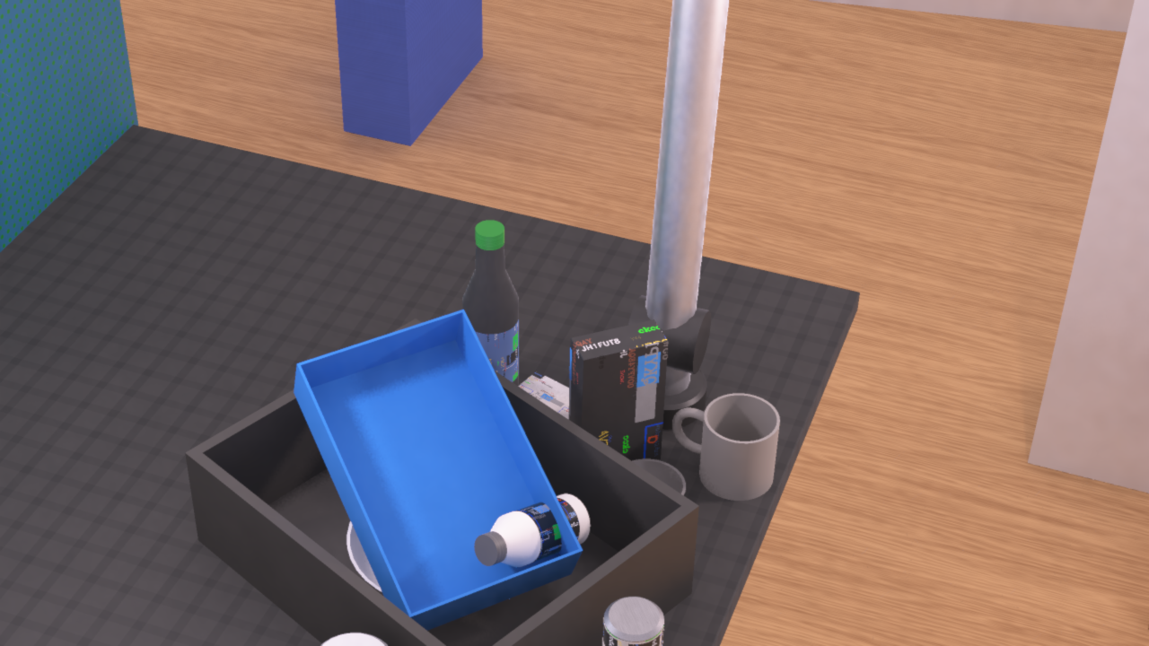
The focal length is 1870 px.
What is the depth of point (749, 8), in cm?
466.1
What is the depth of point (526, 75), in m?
4.389
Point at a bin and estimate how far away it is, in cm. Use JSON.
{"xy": [429, 466], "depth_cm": 181.1}
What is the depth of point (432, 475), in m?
1.807
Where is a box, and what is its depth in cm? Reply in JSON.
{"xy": [620, 388], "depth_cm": 190.9}
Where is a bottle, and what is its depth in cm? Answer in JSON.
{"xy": [494, 301], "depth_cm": 195.5}
